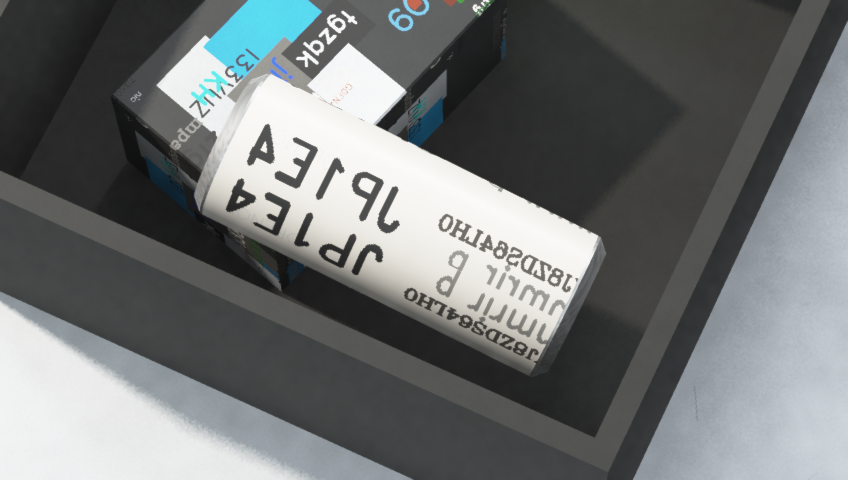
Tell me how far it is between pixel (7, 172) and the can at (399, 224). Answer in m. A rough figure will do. 0.2 m.
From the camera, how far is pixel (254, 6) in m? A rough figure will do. 1.2 m.
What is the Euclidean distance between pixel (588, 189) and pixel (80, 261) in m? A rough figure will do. 0.2 m.
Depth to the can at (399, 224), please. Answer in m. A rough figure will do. 1.1 m.
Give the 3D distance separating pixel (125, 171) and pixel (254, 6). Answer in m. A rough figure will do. 0.1 m.
